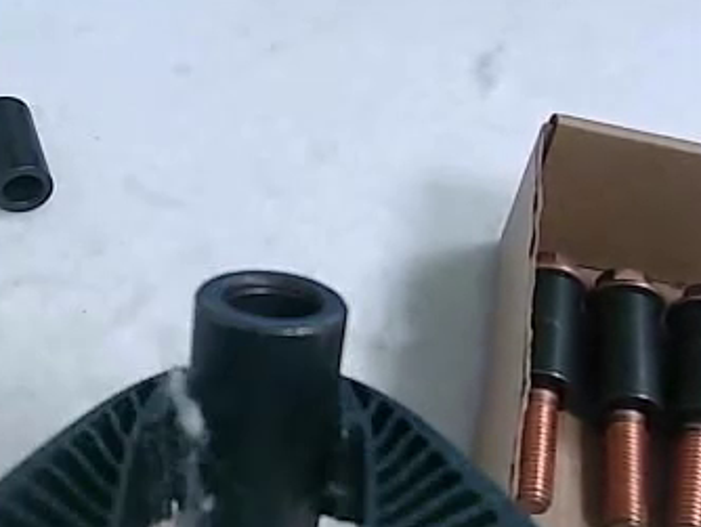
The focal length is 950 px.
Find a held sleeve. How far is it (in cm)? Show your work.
Location: (269, 339)
Edges: (179, 434), (342, 422)
Size in pixels = √((342 - 179)² + (434 - 422)²) = 163 px
Actual size ≈ 2.2 cm
Depth = focal length · actual size / size in pixels = 950 · 2.2 / 163 = 12.8 cm
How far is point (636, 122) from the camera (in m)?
0.336
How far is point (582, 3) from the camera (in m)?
0.383
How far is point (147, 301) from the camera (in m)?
0.263
